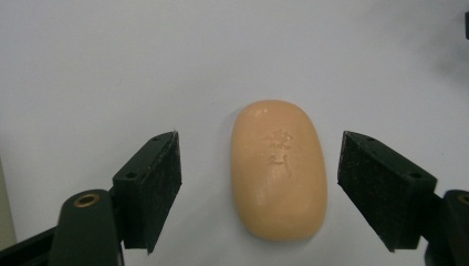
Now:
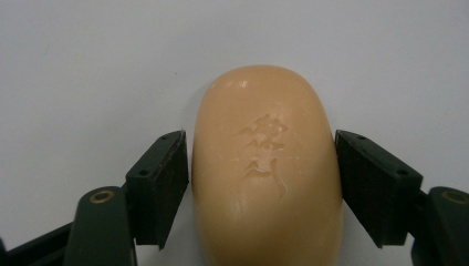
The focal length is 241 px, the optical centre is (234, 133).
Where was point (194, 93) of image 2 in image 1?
[226, 116]
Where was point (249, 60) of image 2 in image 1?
[263, 96]
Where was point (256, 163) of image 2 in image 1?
[274, 156]
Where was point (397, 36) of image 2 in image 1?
[364, 85]
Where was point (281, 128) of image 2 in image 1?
[289, 137]
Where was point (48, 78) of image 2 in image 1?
[121, 100]
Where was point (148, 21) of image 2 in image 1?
[192, 66]
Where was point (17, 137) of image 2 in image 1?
[100, 140]
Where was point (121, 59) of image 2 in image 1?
[173, 90]
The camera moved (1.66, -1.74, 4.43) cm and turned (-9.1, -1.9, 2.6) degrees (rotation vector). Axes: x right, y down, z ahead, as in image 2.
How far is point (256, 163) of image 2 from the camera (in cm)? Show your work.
In image 1: (274, 156)
Lens distortion: small
With the camera's turn undone = (274, 156) rotated by (9.1, 1.9, -2.6) degrees = (282, 116)
Shift in y = 116 − 163 = -47 px
Pixels from centre = 116 − 133 = -17 px
Depth = (focal length × move down − pixels from centre × move ahead) / shift = (241 × (-1.74) − (-17) × 4.43) / (-47) = (-419.34 − (-75.31)) / (-47) = -344.03 / (-47) = 7.3 cm
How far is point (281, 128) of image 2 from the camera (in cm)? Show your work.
In image 1: (289, 137)
Lens distortion: small
With the camera's turn undone = (289, 137) rotated by (9.1, 1.9, -2.6) degrees = (297, 96)
Shift in y = 96 − 128 = -32 px
Pixels from centre = 96 − 133 = -37 px
Depth = (focal length × move down − pixels from centre × move ahead) / shift = (241 × (-1.74) − (-37) × 4.43) / (-32) = (-419.34 − (-163.91)) / (-32) = -255.43 / (-32) = 8.0 cm
